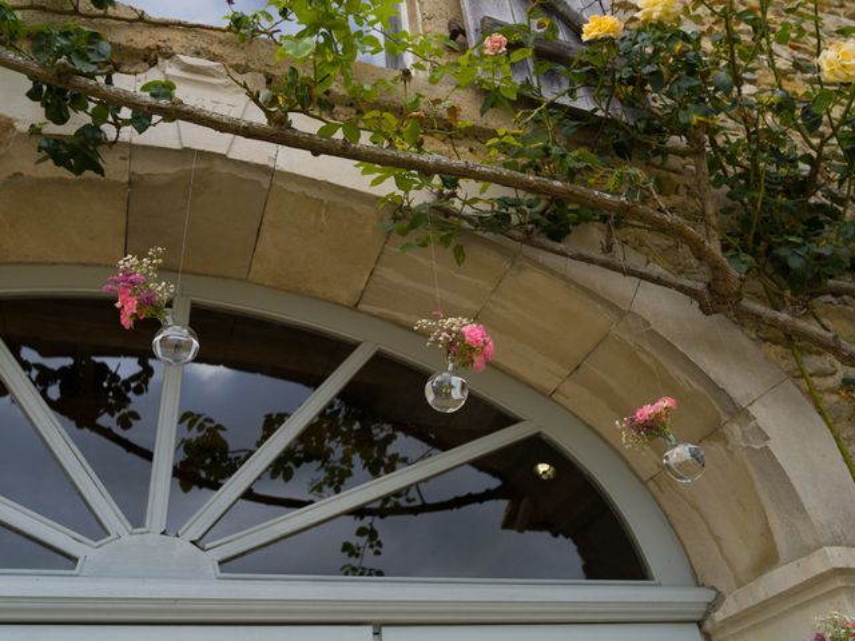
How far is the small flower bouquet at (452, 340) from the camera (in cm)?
218.4
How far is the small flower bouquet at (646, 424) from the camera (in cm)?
225.4
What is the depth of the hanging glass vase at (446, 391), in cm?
210.4
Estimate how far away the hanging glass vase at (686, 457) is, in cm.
220.9
